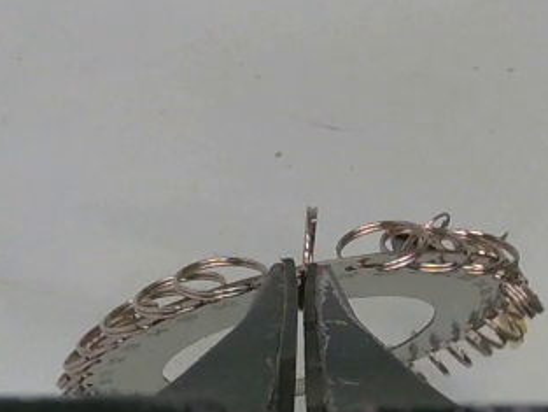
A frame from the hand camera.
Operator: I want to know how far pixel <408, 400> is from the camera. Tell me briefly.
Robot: Pixel <408, 400> is at a depth of 7.7 cm.
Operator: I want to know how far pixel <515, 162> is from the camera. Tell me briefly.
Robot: Pixel <515, 162> is at a depth of 37.2 cm.
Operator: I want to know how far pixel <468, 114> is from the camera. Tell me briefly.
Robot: Pixel <468, 114> is at a depth of 38.9 cm.
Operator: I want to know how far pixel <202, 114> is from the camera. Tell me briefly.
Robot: Pixel <202, 114> is at a depth of 44.1 cm.
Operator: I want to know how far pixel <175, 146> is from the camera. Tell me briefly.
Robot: Pixel <175, 146> is at a depth of 43.9 cm.
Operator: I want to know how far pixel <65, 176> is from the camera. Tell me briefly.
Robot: Pixel <65, 176> is at a depth of 45.5 cm.
